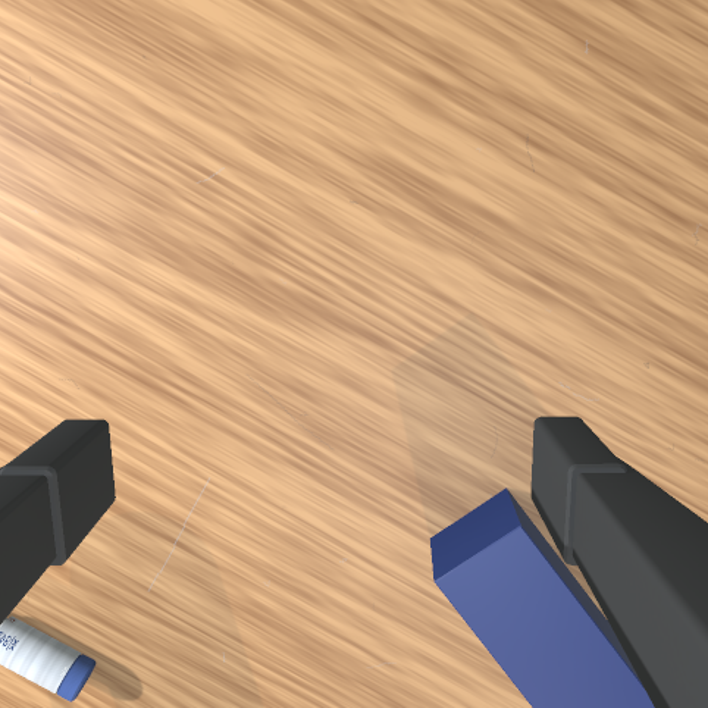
The side offset from the fingertips to the block seen at (532, 611) works out to 77 millimeters right.
Counting only the direction the gripper points, the marker seen at (40, 658) is ahead of the jaw tips by 132 millimeters.
To line the gripper up with the marker seen at (40, 658), it needs to move 146 millimeters left.
The straight-line distance between the gripper tips and pixel (582, 254) is 177 millimeters.
Centering the claw on pixel (218, 74) means moving it 55 millimeters left and 103 millimeters up.
From the lens, the block seen at (532, 611) is about 244 millimeters away.
The camera is separated from pixel (218, 74) by 256 millimeters.
